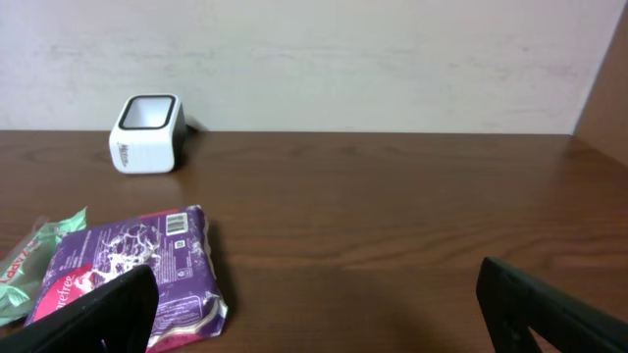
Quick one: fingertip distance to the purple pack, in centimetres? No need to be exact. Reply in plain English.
Estimated at 21 cm.
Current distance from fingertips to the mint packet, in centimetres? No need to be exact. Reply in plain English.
Approximately 28 cm.
